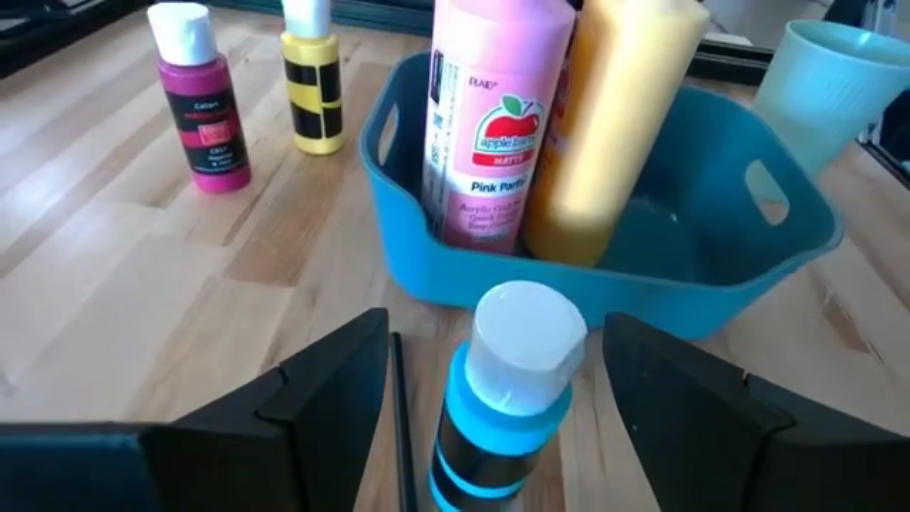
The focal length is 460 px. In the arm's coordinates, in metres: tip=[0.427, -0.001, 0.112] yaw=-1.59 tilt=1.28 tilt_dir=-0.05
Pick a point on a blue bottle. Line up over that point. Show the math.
Blue bottle: at (506, 398)
Where the gripper would land: (500, 339)
Gap right in the image ≈ 0.002 m
Gap up in the image ≈ -0.012 m
Image right, in the arm's axes = (cos(yaw), sin(yaw)) = (cos(-1.59), sin(-1.59)) = (-0.019, -1.000)
Image up, in the arm's axes = (-sin(yaw), cos(yaw)) = (1.000, -0.019)
Move = gap right × image right + gap up × image up = 0.002 × (-0.019, -1.000) + (-0.012) × (1.000, -0.019) = (-0.012, -0.002) m
Goal = tip + move = (0.427, -0.001) + (-0.012, -0.002) = (0.415, -0.003) m
Length of the move = √((-0.012)² + (-0.002)²) = 0.012 m
Already lined up (within 0.02 m)? 0.012 < 0.02, so yes
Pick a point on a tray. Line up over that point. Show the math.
Tray: at (740, 270)
Where the gripper would land: (500, 339)
Gap right in the image ≈ 0.142 m
Gap up in the image ≈ 0.110 m
Image right, in the arm's axes = (cos(yaw), sin(yaw)) = (cos(-1.59), sin(-1.59)) = (-0.019, -1.000)
Image up, in the arm's axes = (-sin(yaw), cos(yaw)) = (1.000, -0.019)
Move = gap right × image right + gap up × image up = 0.142 × (-0.019, -1.000) + 0.110 × (1.000, -0.019) = (0.107, -0.144) m
Goal = tip + move = (0.427, -0.001) + (0.107, -0.144) = (0.534, -0.145) m
Length of the move = √(0.107² + (-0.144)²) = 0.179 m
Already lined up (within 0.02 m)? 0.179 ≥ 0.02, so no
